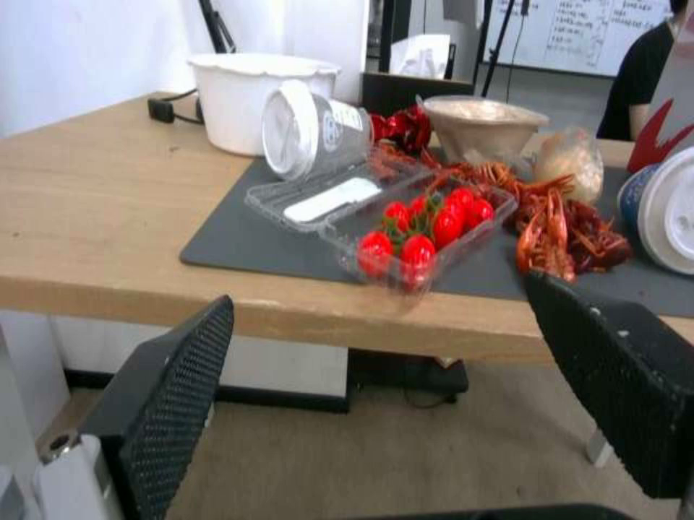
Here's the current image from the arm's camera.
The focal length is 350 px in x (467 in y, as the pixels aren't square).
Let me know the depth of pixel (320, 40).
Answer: Estimated at 0.734 m.
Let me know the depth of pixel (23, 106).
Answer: Estimated at 0.815 m.
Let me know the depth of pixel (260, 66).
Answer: Estimated at 0.592 m.
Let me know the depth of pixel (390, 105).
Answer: Estimated at 0.696 m.
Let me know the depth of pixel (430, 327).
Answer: Estimated at 0.238 m.
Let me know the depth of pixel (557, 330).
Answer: Estimated at 0.101 m.
